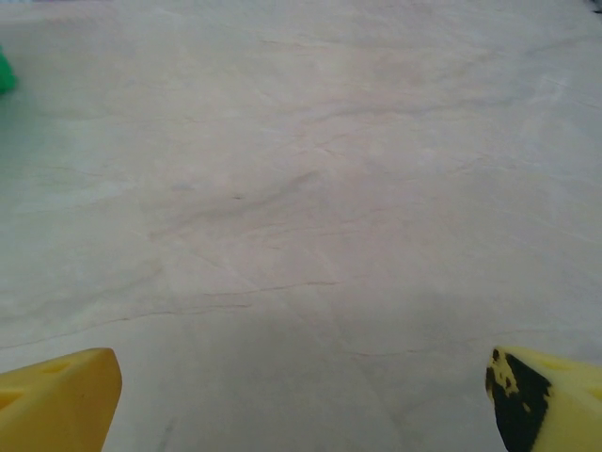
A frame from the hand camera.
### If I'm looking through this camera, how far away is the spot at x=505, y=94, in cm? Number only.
24.8

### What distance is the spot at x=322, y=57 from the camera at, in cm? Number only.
28.4

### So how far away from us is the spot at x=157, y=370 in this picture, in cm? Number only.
14.6

